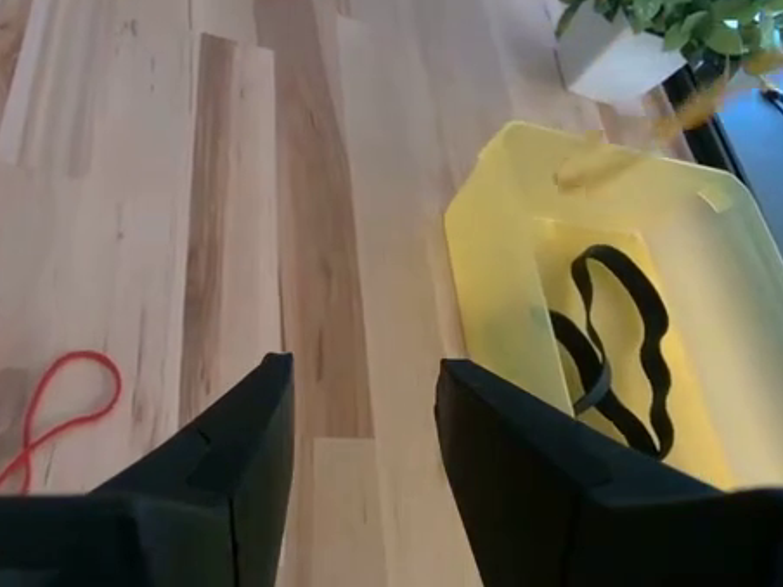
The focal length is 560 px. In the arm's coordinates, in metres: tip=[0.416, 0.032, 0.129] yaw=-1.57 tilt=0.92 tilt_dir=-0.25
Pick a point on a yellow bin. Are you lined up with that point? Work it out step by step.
Yellow bin: at (768, 430)
Spot straight below the gripper: (239, 486)
Gap right in the picture: about 0.306 m
Gap up in the picture: about 0.047 m
Picture right, in the arm's axes = (cos(yaw), sin(yaw)) = (cos(-1.57), sin(-1.57)) = (0.001, -1.000)
Picture up, in the arm's axes = (-sin(yaw), cos(yaw)) = (1.000, 0.001)
Move = gap right * picture right + gap up * picture up = 0.306 * (0.001, -1.000) + 0.047 * (1.000, 0.001) = (0.047, -0.306) m
Goal = tip + move = (0.416, 0.032) + (0.047, -0.306) = (0.463, -0.274) m
Length of the move = sqrt(0.047^2 + (-0.306)^2) = 0.310 m
Lined up (within 0.02 m)? 0.310 >= 0.02, so no
